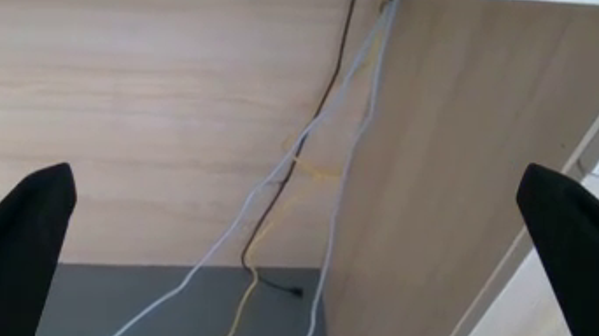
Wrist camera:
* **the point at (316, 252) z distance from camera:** 1.264 m.
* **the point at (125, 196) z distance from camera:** 1.110 m.
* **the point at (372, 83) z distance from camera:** 0.948 m.
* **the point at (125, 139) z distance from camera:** 1.010 m.
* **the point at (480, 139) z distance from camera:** 0.600 m.
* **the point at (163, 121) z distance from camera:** 0.991 m.
